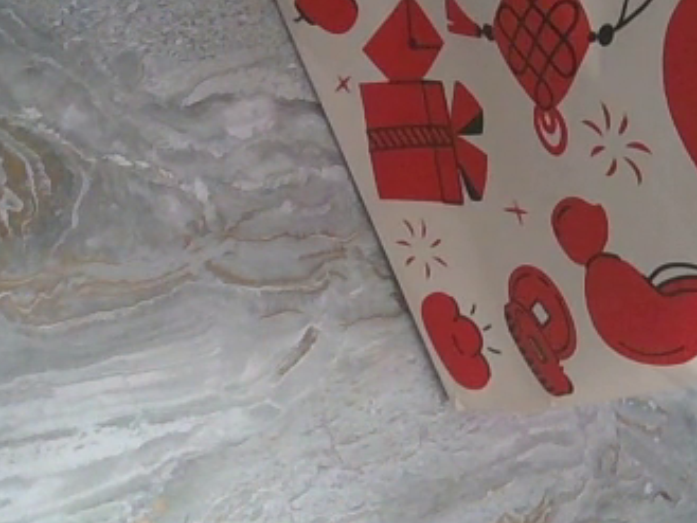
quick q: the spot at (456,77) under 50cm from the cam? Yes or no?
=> yes
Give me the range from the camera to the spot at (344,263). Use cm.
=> Around 33.7cm.
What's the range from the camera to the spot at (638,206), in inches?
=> Depth: 9.3in.
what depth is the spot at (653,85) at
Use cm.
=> 21.9cm.
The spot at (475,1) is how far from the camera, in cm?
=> I'd estimate 25.8cm.
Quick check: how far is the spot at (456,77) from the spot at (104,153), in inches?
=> Straight line: 4.9in.
